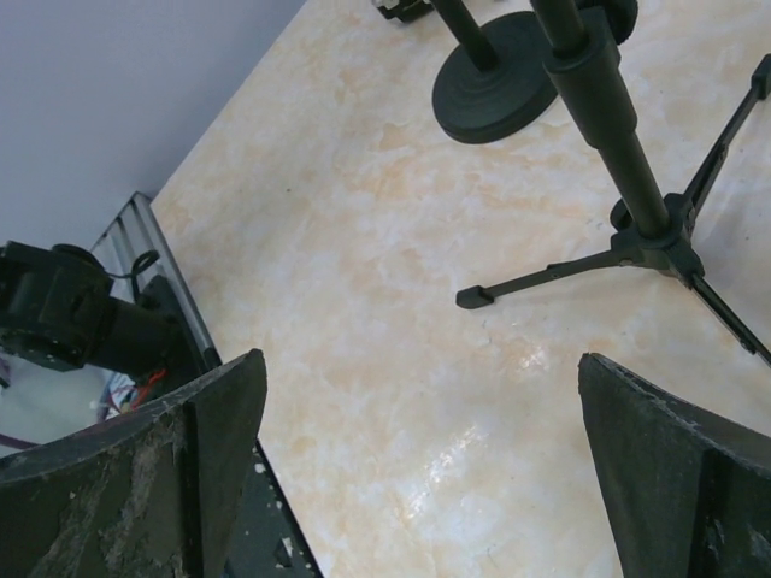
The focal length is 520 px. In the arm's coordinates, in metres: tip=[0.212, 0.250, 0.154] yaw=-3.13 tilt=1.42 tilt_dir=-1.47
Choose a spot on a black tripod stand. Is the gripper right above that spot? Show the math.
Black tripod stand: pixel (651, 217)
Where the gripper would land: (581, 459)
Error right in the image ≈ 0.063 m
Error up in the image ≈ 0.079 m
Image right, in the arm's axes = (cos(yaw), sin(yaw)) = (cos(-3.13), sin(-3.13)) = (-1.000, -0.012)
Image up, in the arm's axes = (-sin(yaw), cos(yaw)) = (0.012, -1.000)
Move = error right * image right + error up * image up = 0.063 * (-1.000, -0.012) + 0.079 * (0.012, -1.000) = (-0.062, -0.080) m
New position = tip + move = (0.212, 0.250) + (-0.062, -0.080) = (0.150, 0.170) m
Length of the move = sqrt((-0.062)^2 + (-0.080)^2) = 0.101 m
Lined up (within 0.02 m)? 0.101 >= 0.02, so no
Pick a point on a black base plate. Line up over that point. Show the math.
Black base plate: pixel (487, 102)
Where the gripper would land: (581, 459)
Error right in the image ≈ -0.024 m
Error up in the image ≈ 0.243 m
Image right, in the arm's axes = (cos(yaw), sin(yaw)) = (cos(-3.13), sin(-3.13)) = (-1.000, -0.012)
Image up, in the arm's axes = (-sin(yaw), cos(yaw)) = (0.012, -1.000)
Move = error right * image right + error up * image up = -0.024 * (-1.000, -0.012) + 0.243 * (0.012, -1.000) = (0.027, -0.243) m
New position = tip + move = (0.212, 0.250) + (0.027, -0.243) = (0.239, 0.007) m
Length of the move = sqrt(0.027^2 + (-0.243)^2) = 0.244 m
Lined up before moving (within 0.02 m)? 0.244 >= 0.02, so no
